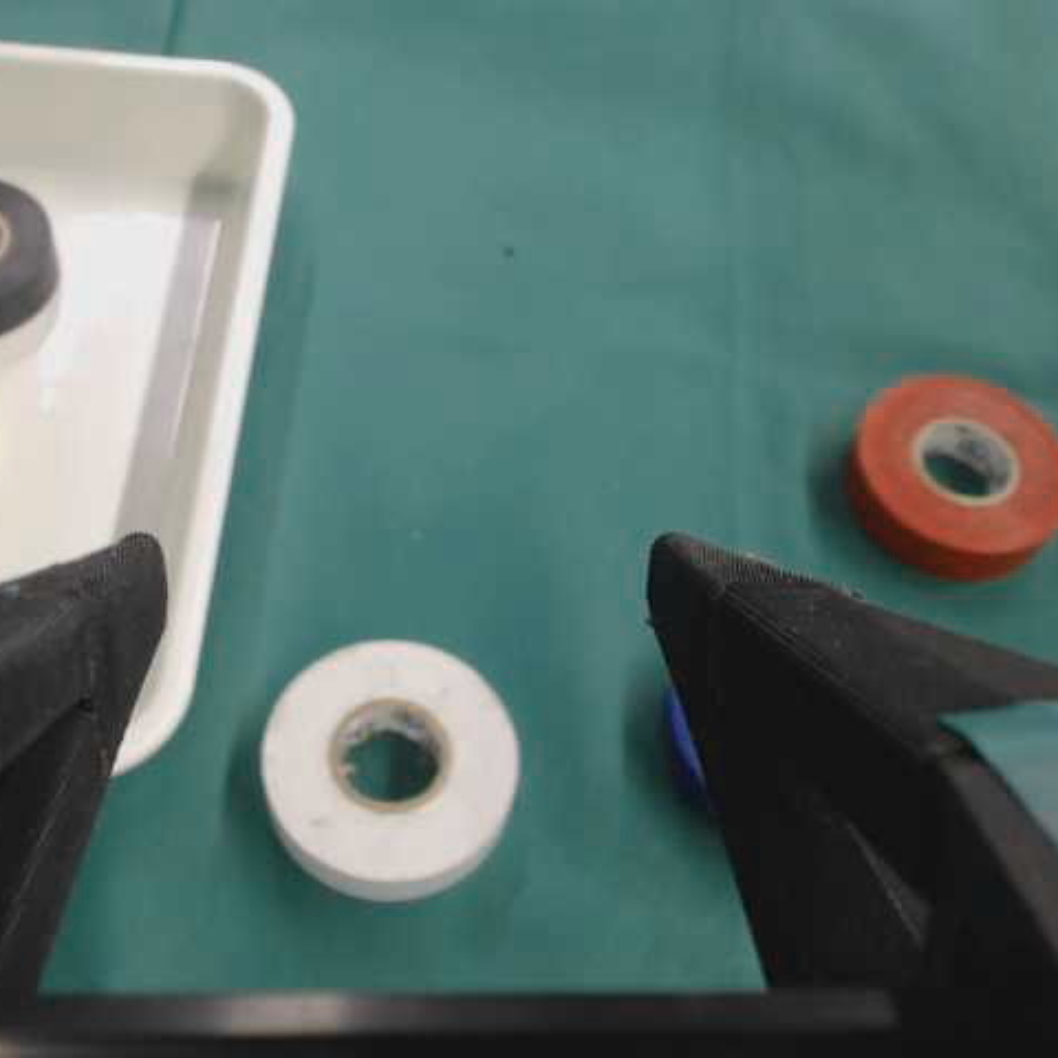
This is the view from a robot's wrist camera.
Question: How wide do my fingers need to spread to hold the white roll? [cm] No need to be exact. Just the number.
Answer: 8

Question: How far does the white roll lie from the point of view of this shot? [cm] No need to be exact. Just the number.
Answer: 40

